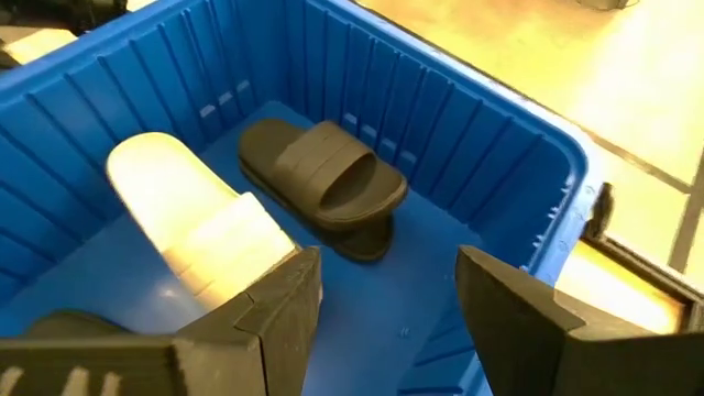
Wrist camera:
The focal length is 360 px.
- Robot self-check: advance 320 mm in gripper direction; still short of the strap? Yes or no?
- No.
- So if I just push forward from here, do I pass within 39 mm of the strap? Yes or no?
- No.
